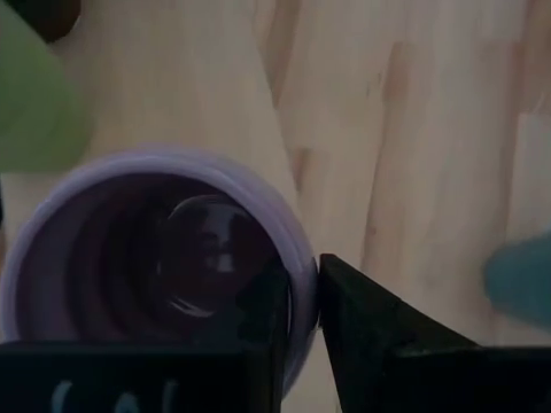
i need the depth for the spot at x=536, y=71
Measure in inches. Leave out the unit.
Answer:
15.6
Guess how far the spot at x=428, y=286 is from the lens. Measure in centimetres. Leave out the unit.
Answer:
36.3
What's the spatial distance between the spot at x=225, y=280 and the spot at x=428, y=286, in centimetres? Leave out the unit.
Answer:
27.8
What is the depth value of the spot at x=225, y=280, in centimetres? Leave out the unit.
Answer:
14.8
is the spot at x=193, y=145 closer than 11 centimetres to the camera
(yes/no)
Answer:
No
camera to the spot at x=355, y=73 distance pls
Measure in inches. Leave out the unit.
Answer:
16.0
